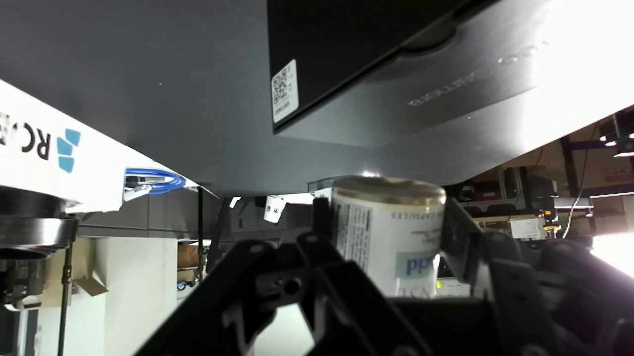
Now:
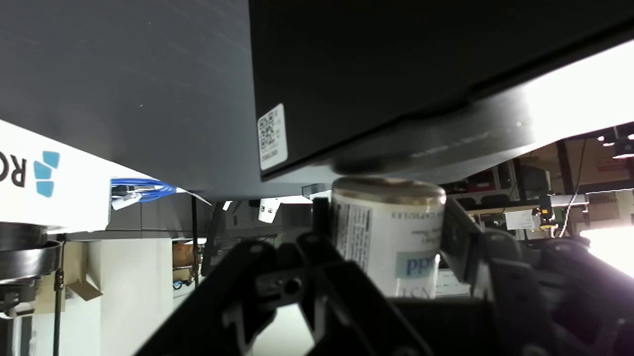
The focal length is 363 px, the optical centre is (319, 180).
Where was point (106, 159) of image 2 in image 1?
[122, 143]
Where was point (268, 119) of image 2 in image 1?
[281, 75]
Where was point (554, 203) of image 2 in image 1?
[557, 205]
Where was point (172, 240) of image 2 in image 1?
[178, 241]
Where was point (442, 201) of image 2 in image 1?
moved
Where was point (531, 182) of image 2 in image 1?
[537, 192]
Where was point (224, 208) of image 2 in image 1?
[230, 206]
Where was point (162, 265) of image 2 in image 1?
[167, 265]
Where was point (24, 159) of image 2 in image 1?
[48, 134]
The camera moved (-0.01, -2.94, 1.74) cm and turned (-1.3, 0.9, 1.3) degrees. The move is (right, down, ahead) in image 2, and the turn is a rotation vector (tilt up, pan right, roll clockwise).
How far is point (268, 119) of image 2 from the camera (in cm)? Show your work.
Same point in image 1: (281, 75)
Lens distortion: small
With the camera's turn undone = (281, 75) rotated by (1.3, -0.9, -1.3) degrees = (272, 67)
Shift in y = 67 − 119 = -52 px
Pixels from centre = 67 − 180 = -113 px
Depth = (focal length × move down − pixels from centre × move ahead) / shift = (363 × (-2.94) − (-113) × 1.74) / (-52) = (-1067.22 − (-196.62)) / (-52) = -870.6 / (-52) = 16.7 cm
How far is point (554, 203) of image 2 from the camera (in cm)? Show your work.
Same point in image 1: (557, 205)
Lens distortion: small
With the camera's turn undone = (557, 205) rotated by (1.3, -0.9, -1.3) degrees = (549, 191)
Shift in y = 191 − 203 = -12 px
Pixels from centre = 191 − 180 = 11 px
Depth = (focal length × move down − pixels from centre × move ahead) / shift = (363 × (-2.94) − 11 × 1.74) / (-12) = (-1067.22 − 19.14) / (-12) = -1086.36 / (-12) = 90.5 cm
